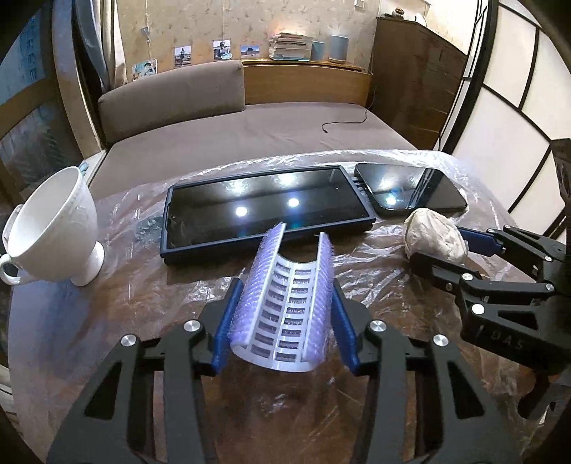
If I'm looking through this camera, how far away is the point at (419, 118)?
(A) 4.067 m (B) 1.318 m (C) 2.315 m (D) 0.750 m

B

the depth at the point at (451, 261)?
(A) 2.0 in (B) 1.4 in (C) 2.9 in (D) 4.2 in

D

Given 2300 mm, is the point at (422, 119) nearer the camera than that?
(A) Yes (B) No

A

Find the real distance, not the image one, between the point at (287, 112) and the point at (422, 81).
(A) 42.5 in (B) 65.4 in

A

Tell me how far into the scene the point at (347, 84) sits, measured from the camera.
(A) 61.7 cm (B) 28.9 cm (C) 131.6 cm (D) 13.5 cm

C

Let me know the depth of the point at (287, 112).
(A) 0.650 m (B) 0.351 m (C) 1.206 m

C

